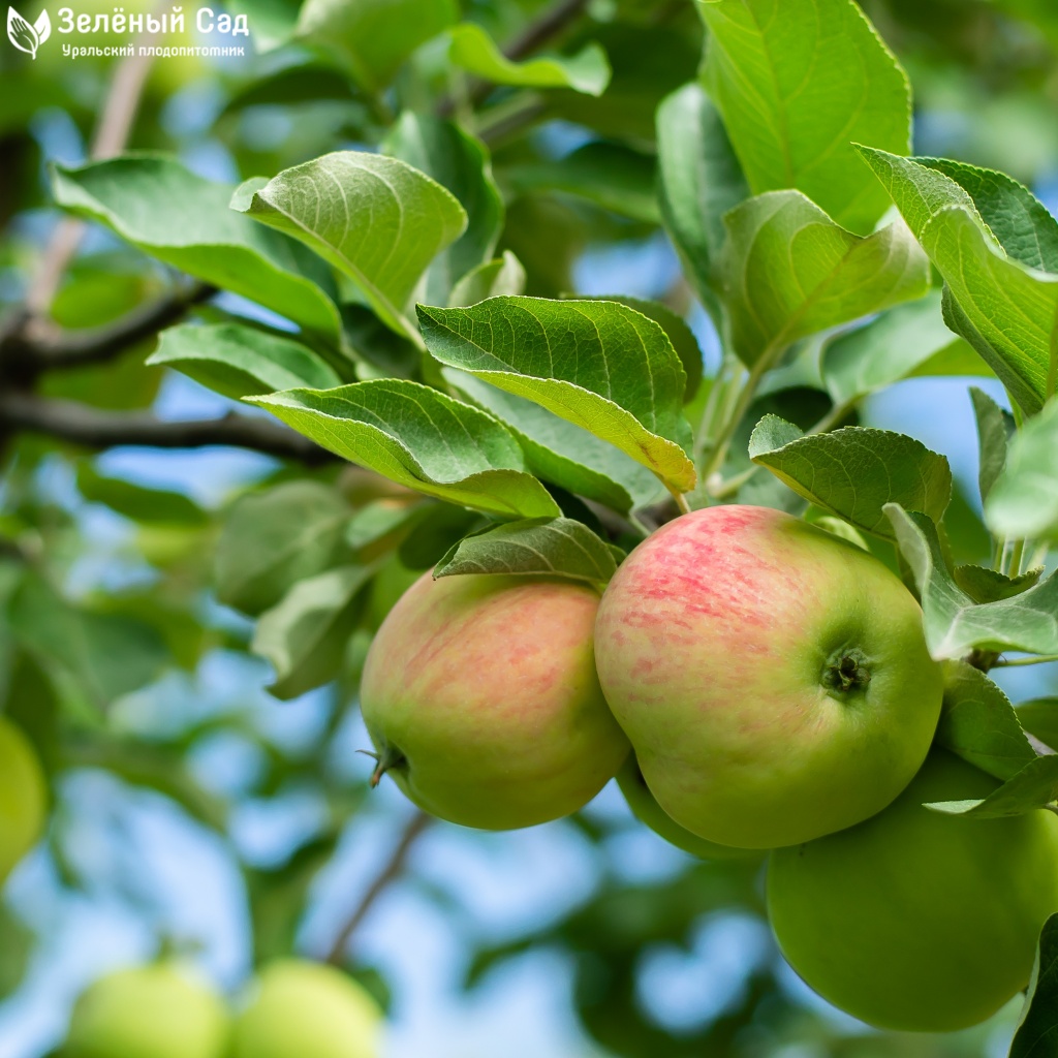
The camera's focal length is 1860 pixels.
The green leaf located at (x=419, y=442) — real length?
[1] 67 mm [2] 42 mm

1

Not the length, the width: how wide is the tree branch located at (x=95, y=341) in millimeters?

10 mm

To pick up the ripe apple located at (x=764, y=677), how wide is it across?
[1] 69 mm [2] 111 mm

1

